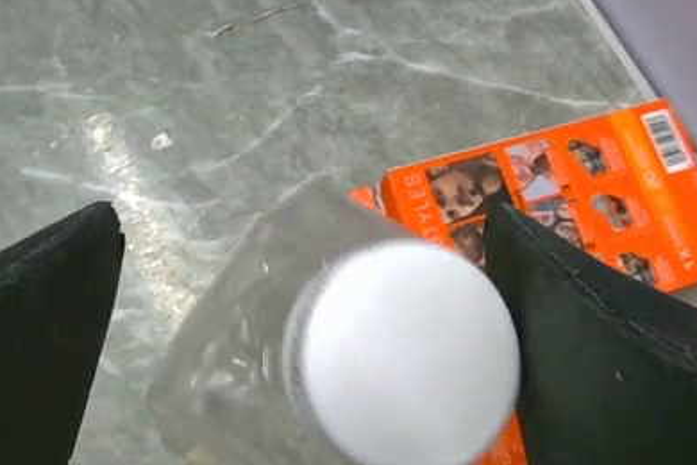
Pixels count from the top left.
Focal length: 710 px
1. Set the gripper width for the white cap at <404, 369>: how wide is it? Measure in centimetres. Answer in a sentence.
The white cap at <404, 369> is roughly 3.9 centimeters across.
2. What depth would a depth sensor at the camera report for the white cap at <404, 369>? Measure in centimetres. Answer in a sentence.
The distance from the camera to the white cap at <404, 369> is 11.6 centimeters.
